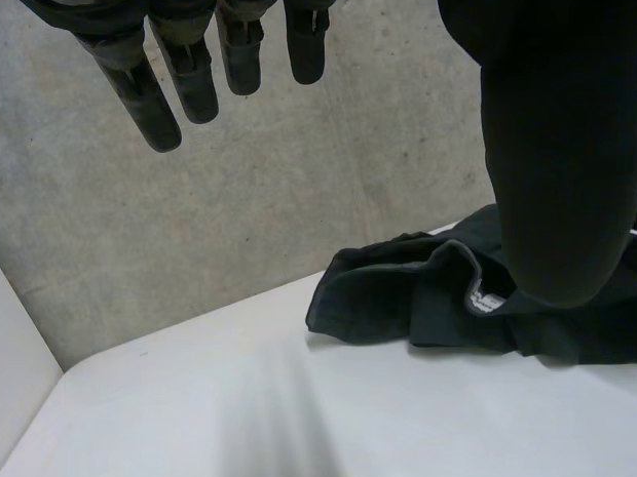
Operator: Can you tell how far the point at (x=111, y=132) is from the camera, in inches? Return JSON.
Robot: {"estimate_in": 23.4}
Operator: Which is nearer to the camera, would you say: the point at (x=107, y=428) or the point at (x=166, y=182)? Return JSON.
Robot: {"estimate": "point at (x=107, y=428)"}
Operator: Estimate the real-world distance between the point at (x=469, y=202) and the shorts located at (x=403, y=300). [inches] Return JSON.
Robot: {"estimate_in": 14.9}
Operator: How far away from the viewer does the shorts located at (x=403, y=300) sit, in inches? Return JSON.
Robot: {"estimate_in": 18.2}
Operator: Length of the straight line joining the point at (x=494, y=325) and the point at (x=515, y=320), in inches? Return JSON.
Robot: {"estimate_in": 0.8}
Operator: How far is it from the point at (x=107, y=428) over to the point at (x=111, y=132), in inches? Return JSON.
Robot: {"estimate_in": 15.9}
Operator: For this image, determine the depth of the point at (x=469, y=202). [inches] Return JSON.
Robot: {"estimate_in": 29.9}
